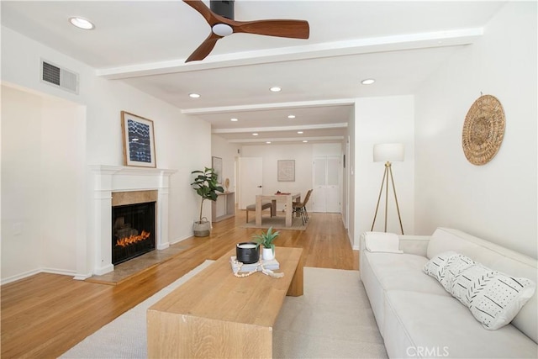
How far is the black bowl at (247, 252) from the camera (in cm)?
198.3
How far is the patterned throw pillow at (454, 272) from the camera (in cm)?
165.3
